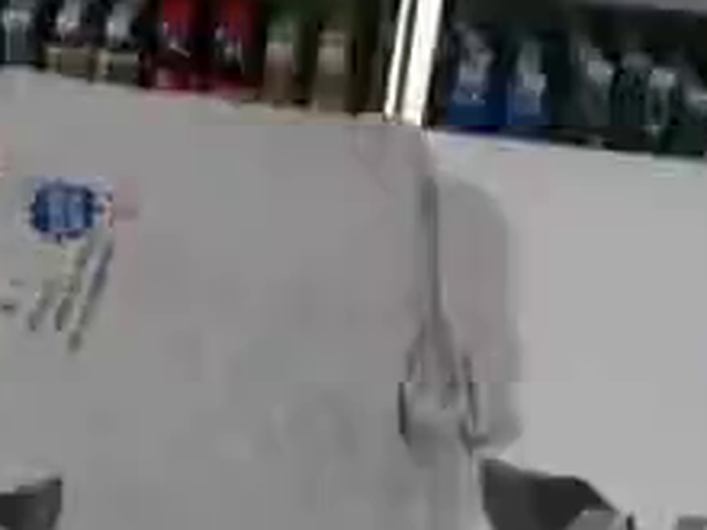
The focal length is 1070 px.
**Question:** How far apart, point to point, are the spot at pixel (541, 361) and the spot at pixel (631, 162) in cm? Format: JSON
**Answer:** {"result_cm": 21.7}

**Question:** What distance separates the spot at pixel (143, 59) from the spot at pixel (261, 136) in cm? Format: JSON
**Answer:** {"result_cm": 86.9}

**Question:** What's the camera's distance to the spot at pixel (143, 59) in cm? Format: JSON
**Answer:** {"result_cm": 141.1}

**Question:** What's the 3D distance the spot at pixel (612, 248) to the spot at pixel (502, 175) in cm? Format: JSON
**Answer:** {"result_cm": 8.4}

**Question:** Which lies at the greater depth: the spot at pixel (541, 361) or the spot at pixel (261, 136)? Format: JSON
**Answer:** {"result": "spot at pixel (261, 136)"}

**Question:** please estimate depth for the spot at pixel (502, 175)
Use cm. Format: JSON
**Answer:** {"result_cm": 59.3}

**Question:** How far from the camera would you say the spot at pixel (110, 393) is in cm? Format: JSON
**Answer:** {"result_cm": 39.3}

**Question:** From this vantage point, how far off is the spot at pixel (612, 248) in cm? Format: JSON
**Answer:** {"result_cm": 53.4}

